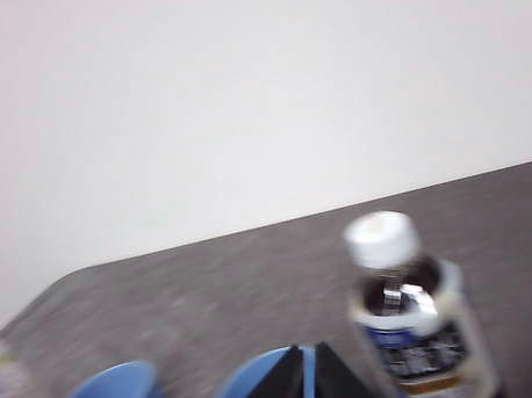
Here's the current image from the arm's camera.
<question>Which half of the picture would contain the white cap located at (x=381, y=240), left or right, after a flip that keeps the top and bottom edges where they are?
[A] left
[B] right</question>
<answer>[A]</answer>
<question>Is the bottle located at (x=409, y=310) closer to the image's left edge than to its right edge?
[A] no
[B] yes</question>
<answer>[A]</answer>
